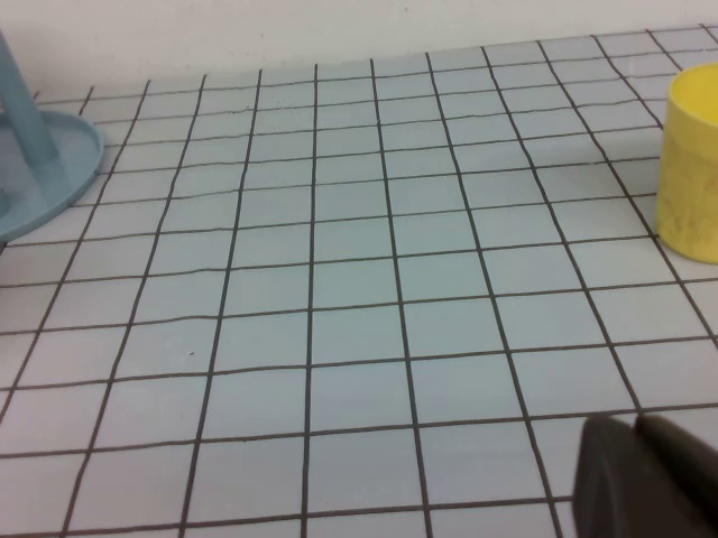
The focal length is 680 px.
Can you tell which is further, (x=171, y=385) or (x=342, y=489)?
(x=171, y=385)

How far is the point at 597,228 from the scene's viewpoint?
0.41m

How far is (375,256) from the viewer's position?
404 mm

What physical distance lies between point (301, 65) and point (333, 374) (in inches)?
14.71

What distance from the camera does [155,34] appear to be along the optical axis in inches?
23.55

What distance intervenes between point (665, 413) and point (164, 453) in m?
0.23

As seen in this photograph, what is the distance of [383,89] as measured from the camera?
571mm

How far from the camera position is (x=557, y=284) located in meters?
0.37

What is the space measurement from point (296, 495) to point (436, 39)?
455 millimetres

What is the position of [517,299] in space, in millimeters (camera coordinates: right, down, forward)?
(90, 12, 366)

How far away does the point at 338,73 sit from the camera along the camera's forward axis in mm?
601

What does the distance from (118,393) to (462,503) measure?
6.88 inches

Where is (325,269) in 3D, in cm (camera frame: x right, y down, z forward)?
(-1.4, -0.5, 39.9)

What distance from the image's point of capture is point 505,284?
0.38 metres

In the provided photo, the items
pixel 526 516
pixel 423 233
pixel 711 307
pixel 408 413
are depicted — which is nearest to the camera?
pixel 526 516

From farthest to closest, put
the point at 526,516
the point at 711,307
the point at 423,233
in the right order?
the point at 423,233
the point at 711,307
the point at 526,516

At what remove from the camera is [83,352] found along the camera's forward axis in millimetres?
362

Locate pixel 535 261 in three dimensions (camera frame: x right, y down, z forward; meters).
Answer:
(0.106, -0.009, 0.388)

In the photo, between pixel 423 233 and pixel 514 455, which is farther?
pixel 423 233

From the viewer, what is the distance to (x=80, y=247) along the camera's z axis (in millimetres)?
436

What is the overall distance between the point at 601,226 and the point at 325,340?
0.600 ft

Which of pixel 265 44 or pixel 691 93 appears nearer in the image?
pixel 691 93

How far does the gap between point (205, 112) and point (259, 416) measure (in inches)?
12.78
